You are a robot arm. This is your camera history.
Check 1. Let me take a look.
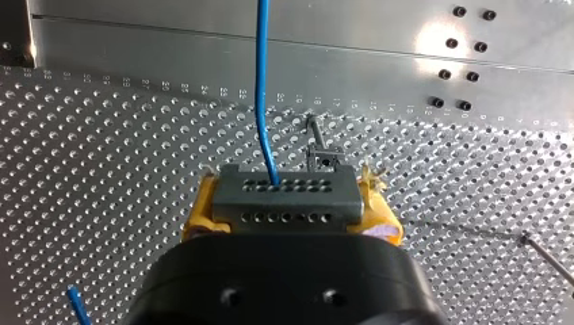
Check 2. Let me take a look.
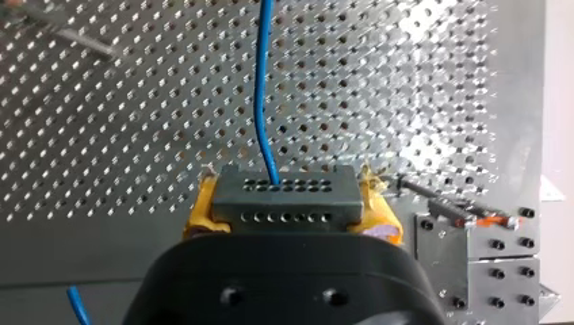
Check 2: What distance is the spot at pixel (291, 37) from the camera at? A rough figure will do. 384 millimeters.
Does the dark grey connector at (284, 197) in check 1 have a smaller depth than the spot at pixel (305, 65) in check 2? Yep.
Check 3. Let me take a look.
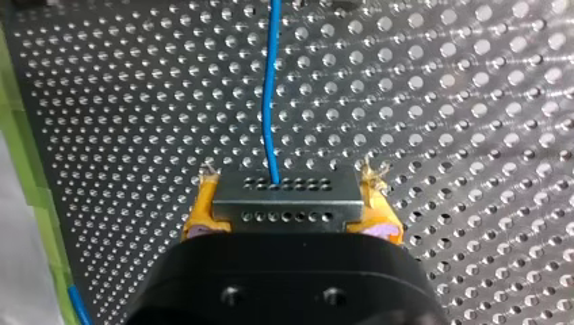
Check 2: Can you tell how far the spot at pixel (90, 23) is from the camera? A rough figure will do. 381 millimeters.
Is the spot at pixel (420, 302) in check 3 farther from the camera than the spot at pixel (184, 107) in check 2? Nope.
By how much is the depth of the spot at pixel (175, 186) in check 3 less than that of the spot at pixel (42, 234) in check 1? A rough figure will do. 85 millimeters.
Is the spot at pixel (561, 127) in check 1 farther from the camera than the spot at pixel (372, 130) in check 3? Yep.
